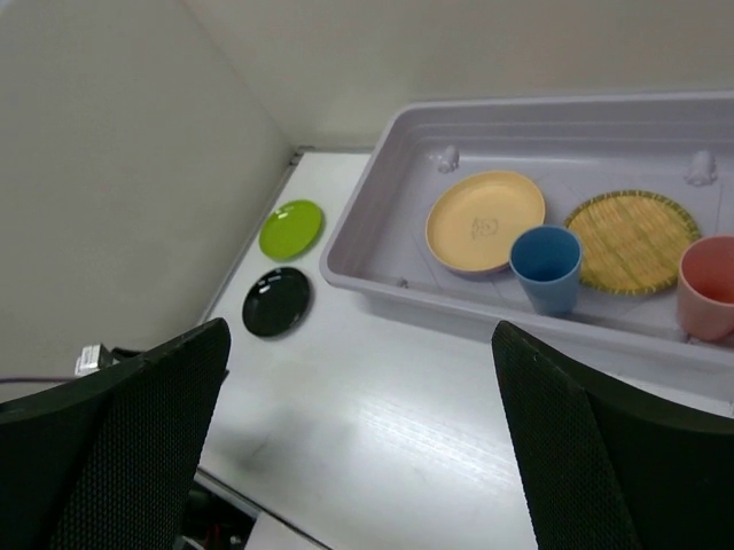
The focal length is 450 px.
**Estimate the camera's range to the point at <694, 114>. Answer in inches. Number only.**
24.9

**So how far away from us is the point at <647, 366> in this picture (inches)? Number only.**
22.5

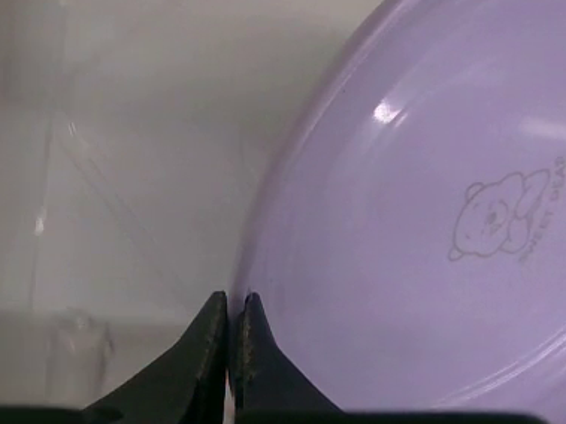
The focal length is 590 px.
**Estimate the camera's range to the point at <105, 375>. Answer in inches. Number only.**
13.6

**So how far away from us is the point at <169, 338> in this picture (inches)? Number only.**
14.3

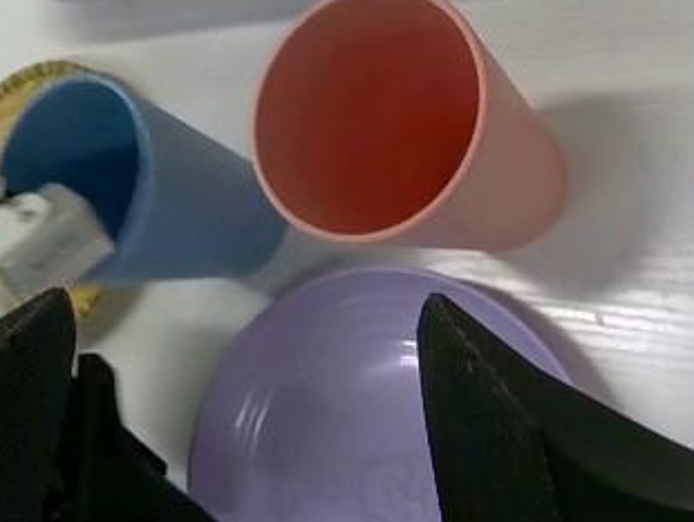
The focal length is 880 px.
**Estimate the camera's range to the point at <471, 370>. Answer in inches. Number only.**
4.3

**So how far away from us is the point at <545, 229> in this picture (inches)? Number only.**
14.7

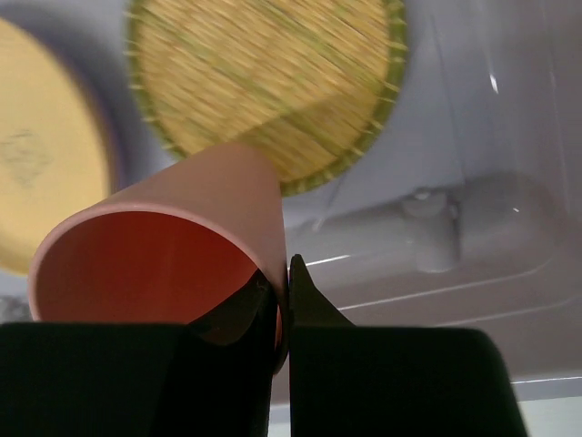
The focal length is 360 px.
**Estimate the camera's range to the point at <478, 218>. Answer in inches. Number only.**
9.6

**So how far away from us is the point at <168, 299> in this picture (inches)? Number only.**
6.5

